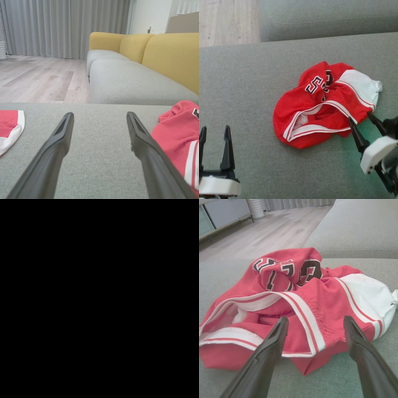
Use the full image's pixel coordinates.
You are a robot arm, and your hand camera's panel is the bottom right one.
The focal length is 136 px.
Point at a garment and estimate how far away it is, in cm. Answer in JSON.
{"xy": [308, 304], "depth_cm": 15.5}
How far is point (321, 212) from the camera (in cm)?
252.9
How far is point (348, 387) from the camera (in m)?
0.148
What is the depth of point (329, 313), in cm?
16.7
